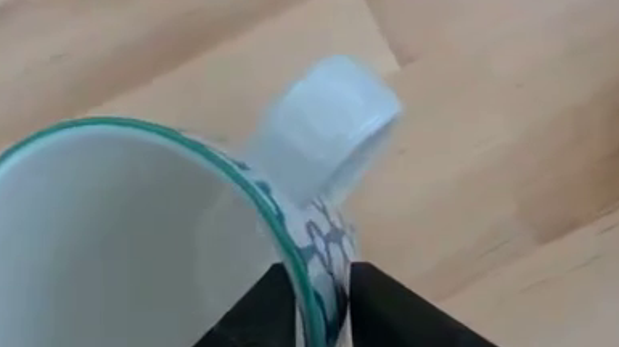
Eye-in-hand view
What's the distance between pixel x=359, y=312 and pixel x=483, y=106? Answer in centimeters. approximately 14.7 cm
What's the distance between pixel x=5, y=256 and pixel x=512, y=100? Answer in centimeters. approximately 18.9 cm
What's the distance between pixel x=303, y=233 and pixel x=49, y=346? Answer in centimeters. approximately 7.4 cm
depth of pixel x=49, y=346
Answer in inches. approximately 4.7 in
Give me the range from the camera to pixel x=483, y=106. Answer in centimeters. approximately 21.5 cm
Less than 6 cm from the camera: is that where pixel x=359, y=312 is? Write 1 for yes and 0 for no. 0
